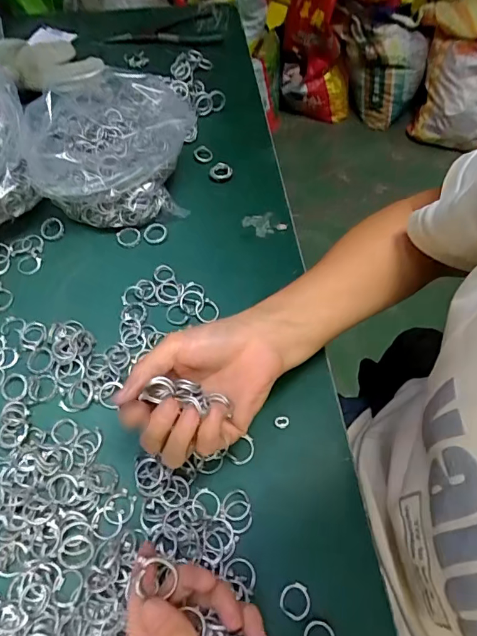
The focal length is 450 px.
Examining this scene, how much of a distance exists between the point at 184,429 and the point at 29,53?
1.755 ft

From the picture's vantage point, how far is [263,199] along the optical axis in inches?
19.28

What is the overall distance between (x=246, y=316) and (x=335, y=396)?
0.107 metres

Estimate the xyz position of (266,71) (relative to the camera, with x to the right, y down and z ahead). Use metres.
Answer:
(0.100, -0.879, 1.587)

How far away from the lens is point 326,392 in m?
0.367

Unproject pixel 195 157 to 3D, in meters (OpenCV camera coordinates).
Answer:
(-0.050, -0.187, 0.518)

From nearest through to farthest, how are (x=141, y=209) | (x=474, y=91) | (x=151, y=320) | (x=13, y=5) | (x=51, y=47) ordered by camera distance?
(x=151, y=320) → (x=141, y=209) → (x=51, y=47) → (x=13, y=5) → (x=474, y=91)

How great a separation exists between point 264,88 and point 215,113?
1185 mm

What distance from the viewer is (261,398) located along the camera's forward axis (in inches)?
11.99

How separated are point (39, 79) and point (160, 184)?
0.793 ft

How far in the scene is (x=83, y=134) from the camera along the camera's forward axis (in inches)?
17.08

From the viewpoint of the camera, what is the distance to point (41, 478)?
33.4 centimetres

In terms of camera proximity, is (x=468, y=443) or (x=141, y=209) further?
(x=141, y=209)

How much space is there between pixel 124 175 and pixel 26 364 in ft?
0.643

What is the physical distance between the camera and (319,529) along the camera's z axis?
12.96 inches

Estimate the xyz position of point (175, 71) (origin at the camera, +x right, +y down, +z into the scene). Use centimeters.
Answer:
(-8.5, -33.2, 59.6)

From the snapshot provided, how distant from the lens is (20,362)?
1.265ft

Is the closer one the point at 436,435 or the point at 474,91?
the point at 436,435

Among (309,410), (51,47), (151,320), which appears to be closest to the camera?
(309,410)

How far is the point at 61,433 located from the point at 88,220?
21.8cm

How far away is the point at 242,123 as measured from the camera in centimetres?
56.2

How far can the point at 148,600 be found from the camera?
9.27 inches

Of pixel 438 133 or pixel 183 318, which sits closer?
pixel 183 318
